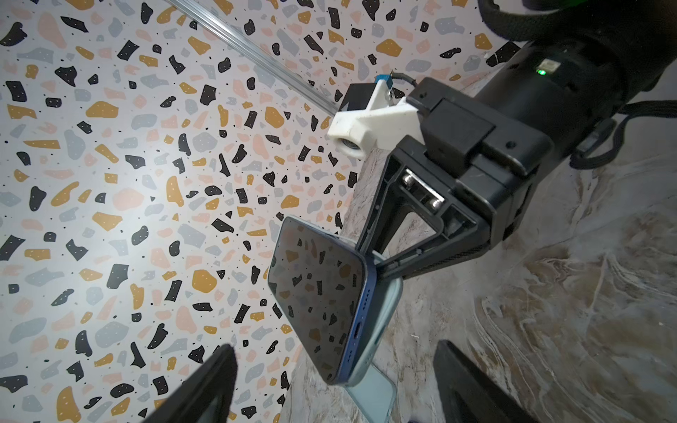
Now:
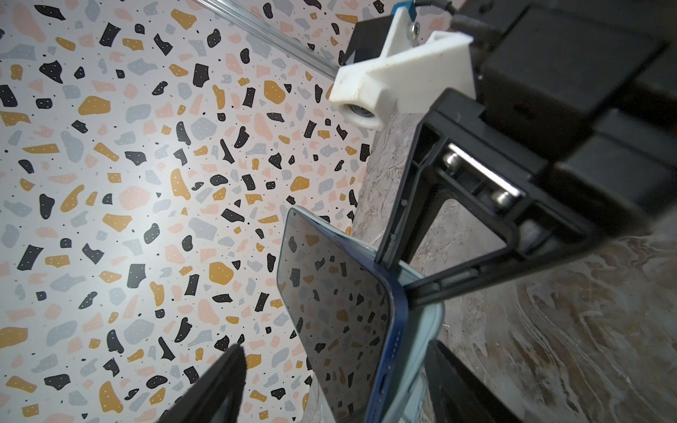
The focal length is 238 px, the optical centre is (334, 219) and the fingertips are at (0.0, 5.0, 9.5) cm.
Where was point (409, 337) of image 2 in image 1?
[378, 305]
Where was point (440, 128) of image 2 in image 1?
[401, 159]
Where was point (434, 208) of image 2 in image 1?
[399, 216]
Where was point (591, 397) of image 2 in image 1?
[527, 390]
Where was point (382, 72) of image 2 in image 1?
[367, 119]
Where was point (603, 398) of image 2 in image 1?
[535, 391]
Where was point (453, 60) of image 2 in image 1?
[411, 118]
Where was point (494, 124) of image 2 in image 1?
[432, 158]
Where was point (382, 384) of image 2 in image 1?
[356, 331]
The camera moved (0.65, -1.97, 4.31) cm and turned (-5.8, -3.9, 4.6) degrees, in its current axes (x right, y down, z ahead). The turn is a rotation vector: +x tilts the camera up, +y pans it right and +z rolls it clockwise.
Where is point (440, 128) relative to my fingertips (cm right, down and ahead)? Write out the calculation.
In image 1: (401, 159)
Lens distortion: small
With the camera's turn undone = (401, 159) rotated by (5.8, 3.9, -4.6) degrees = (415, 125)
Disparity in x = 415 − 440 = -25 px
Pixels from centre = 415 − 334 = 81 px
Depth = (focal length × move right − pixels from centre × move ahead) ÷ disparity = (238 × 0.65 − 81 × 4.31) ÷ (-25) = (154.7 − 349.11) ÷ (-25) = -194.41 ÷ (-25) = 7.8 cm
Right of the camera ≈ 3.5 cm
Down from the camera ≈ -2.8 cm
Offset = (right, down, depth) − fingertips = (3.5, -2.8, 7.8) − (0.0, 5.0, 9.5) = (3.5, -7.8, -1.7) cm
Would closing now pinch that exact spot? no
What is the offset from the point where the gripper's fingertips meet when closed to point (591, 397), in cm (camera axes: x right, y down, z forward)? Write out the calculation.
In image 1: (527, 390)
Lens distortion: small
With the camera's turn undone = (527, 390) rotated by (5.8, 3.9, -4.6) degrees = (554, 349)
Disparity in y = 349 − 397 = -48 px
Pixels from centre = 349 − 219 = 130 px
Depth = (focal length × move down − pixels from centre × move ahead) ÷ disparity = (238 × (-1.97) − 130 × 4.31) ÷ (-48) = (-468.86 − 560.3) ÷ (-48) = -1029.16 ÷ (-48) = 21.4 cm
Right of the camera ≈ 23.3 cm
Down from the camera ≈ 14.9 cm
Offset = (right, down, depth) − fingertips = (23.3, 14.9, 21.4) − (0.0, 5.0, 9.5) = (23.3, 9.9, 11.9) cm
Would closing now pinch that exact spot? no
